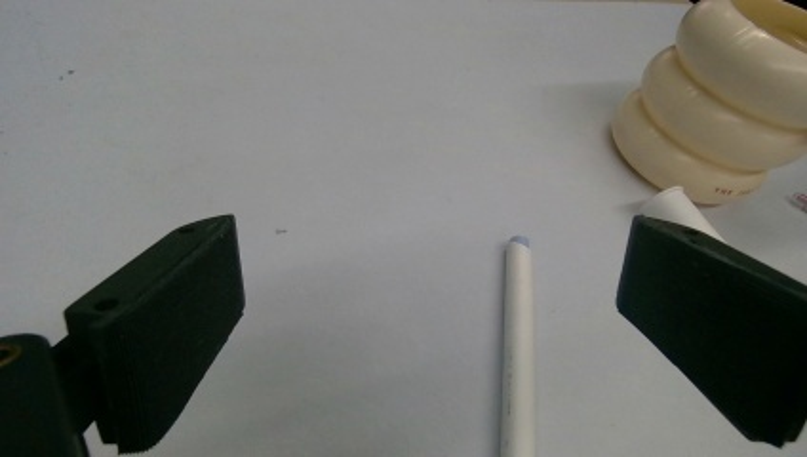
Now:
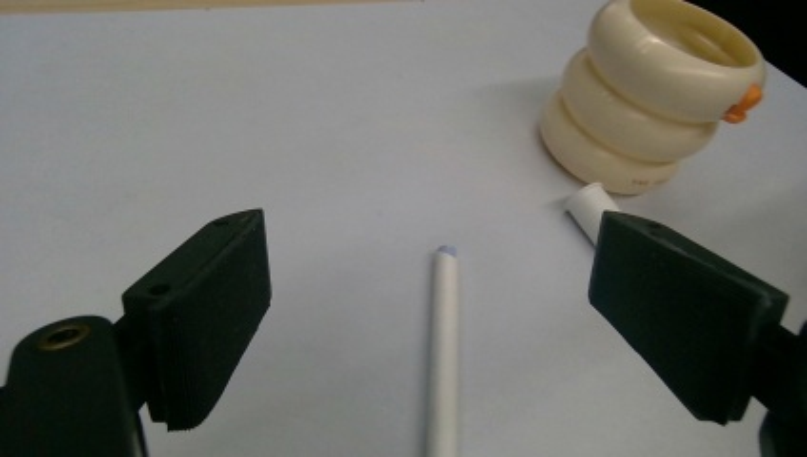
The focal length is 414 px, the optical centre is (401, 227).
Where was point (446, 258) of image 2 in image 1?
[519, 248]
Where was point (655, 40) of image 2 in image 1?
[762, 35]
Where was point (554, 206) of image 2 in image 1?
[628, 209]
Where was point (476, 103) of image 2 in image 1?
[545, 102]
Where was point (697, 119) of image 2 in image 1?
[799, 123]
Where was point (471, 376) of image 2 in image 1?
[544, 373]
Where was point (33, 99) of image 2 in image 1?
[120, 66]
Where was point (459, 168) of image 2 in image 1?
[529, 163]
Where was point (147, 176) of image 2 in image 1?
[222, 144]
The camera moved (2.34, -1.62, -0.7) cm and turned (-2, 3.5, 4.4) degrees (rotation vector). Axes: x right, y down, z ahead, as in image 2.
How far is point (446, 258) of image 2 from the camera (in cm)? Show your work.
In image 1: (519, 248)
Lens distortion: small
Without the rotation = (519, 248) rotated by (2, -3.5, -4.4) degrees = (493, 225)
Parallax in x = 493 − 446 = 47 px
Pixels from centre = 493 − 401 = 92 px
Depth = (focal length × move right − pixels from centre × move ahead) / parallax = (414 × 2.34 − 92 × (-0.7)) / 47 = (968.76 − (-64.4)) / 47 = 1033.16 / 47 = 22.0 cm
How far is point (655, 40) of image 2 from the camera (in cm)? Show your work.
In image 1: (762, 35)
Lens distortion: small
Without the rotation = (762, 35) rotated by (2, -3.5, -4.4) degrees = (710, 1)
Parallax in x = 710 − 655 = 55 px
Pixels from centre = 710 − 401 = 309 px
Depth = (focal length × move right − pixels from centre × move ahead) / parallax = (414 × 2.34 − 309 × (-0.7)) / 55 = (968.76 − (-216.3)) / 55 = 1185.06 / 55 = 21.5 cm
